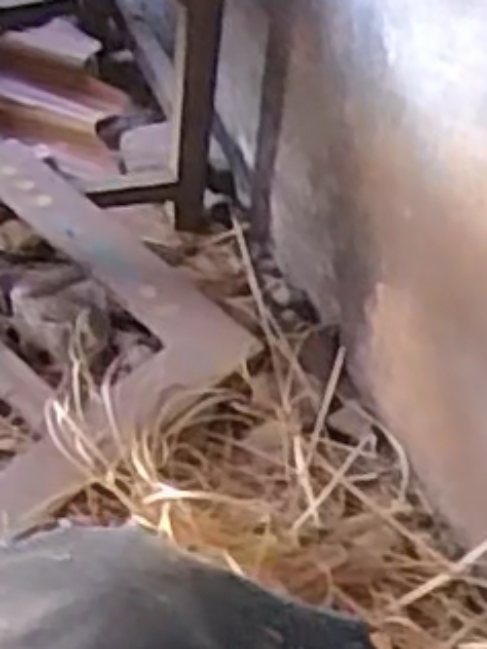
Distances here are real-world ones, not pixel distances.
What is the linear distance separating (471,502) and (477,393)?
0.096m

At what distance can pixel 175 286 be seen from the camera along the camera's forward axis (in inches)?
49.99

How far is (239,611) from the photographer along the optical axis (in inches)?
21.39

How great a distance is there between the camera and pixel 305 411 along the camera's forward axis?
117.4 cm

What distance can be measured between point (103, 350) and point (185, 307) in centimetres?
10.1

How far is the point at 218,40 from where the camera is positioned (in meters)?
1.306

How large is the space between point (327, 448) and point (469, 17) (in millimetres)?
421

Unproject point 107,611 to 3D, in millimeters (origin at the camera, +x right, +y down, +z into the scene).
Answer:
(-52, 109, 479)

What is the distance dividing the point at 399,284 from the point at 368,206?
83 millimetres

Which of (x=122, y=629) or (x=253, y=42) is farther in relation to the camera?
(x=253, y=42)

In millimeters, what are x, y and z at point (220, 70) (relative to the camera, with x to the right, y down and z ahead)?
(-24, -267, 1330)

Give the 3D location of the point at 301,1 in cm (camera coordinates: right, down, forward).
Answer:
(5.2, -29.5, 115.3)

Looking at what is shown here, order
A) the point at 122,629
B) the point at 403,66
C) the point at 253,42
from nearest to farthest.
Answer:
the point at 122,629 < the point at 403,66 < the point at 253,42

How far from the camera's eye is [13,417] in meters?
1.148

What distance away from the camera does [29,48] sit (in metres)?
1.608

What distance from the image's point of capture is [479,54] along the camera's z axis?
880mm

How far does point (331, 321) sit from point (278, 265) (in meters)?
0.150

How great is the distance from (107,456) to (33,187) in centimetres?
39.4

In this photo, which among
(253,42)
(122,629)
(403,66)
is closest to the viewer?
(122,629)

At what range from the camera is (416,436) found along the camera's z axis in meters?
1.139

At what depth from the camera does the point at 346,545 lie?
3.397 feet

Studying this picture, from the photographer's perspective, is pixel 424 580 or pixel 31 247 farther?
pixel 31 247
